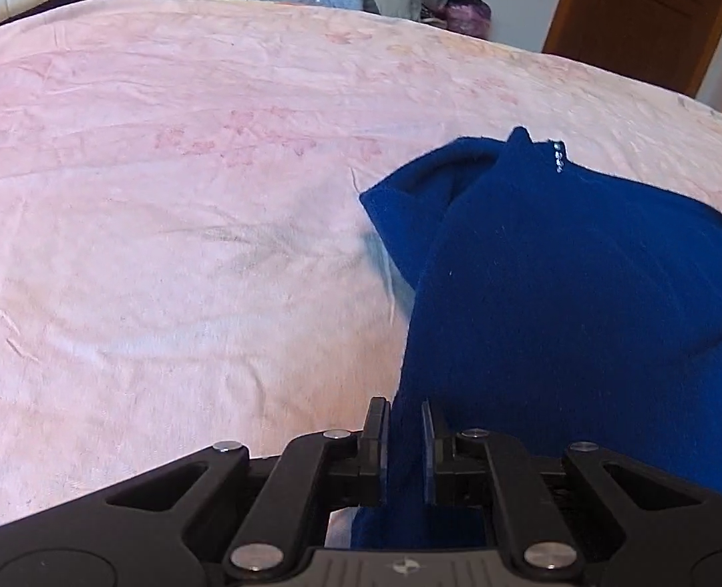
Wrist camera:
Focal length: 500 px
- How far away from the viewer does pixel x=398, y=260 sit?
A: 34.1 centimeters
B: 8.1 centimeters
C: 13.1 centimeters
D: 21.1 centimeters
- D
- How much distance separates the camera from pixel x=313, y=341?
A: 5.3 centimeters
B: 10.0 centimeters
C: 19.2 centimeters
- C
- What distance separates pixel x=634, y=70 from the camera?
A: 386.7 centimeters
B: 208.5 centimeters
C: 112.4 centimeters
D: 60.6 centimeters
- B
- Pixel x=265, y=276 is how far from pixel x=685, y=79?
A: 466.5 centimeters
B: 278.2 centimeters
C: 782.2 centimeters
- B
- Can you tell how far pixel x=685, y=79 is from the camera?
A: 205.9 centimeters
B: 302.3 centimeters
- A
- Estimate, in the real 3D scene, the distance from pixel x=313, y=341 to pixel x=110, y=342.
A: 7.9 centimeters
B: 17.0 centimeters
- A
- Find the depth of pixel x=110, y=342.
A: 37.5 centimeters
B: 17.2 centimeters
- B
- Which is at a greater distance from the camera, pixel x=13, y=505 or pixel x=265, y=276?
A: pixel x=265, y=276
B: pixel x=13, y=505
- A
